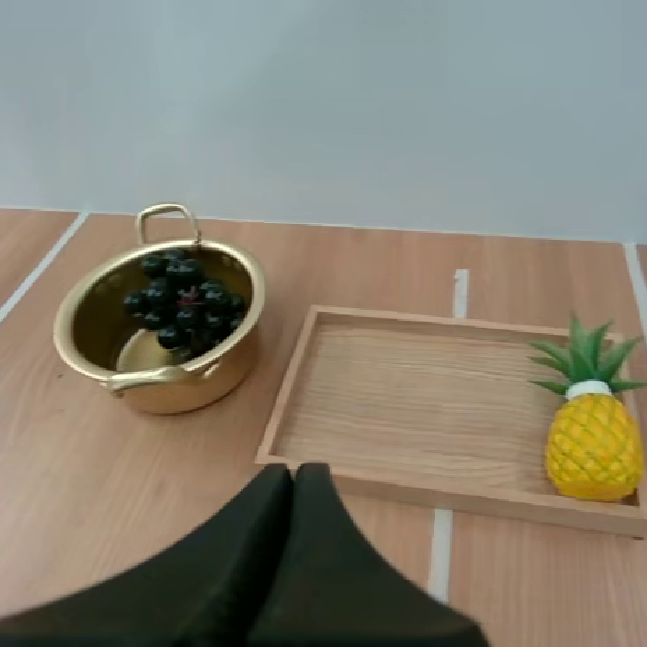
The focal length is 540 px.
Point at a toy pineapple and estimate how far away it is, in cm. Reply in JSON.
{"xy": [593, 453], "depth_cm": 32.1}
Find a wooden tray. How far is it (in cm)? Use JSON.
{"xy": [419, 407], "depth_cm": 41.8}
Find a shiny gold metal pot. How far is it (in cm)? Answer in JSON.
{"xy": [99, 340], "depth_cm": 45.8}
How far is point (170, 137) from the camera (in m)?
0.548
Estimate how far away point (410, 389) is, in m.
0.430
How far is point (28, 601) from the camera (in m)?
0.346
